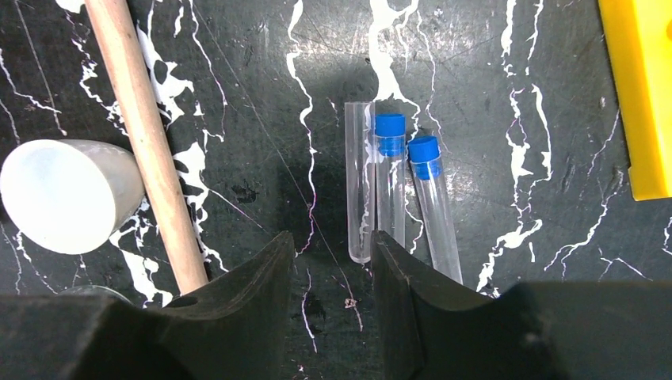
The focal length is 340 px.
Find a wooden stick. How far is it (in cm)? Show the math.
Position in the image: (131, 65)
Endpoints: (132, 147), (165, 137)
Span in pixels = sqrt((165 - 132)^2 + (147 - 137)^2) = 34 px
Physical span: about 1.4 cm
Depth = focal length * physical span / span in pixels = 340 * 1.4 / 34 = 14.0 cm
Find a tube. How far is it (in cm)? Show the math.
Position in the image: (423, 146)
Endpoints: (422, 214), (449, 208)
Span in pixels = sqrt((449 - 422)^2 + (214 - 208)^2) = 28 px
Physical span: about 1.2 cm
Depth = focal length * physical span / span in pixels = 340 * 1.2 / 28 = 14.6 cm
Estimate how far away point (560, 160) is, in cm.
15.5
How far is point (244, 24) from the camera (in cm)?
14.3
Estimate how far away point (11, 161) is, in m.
0.128
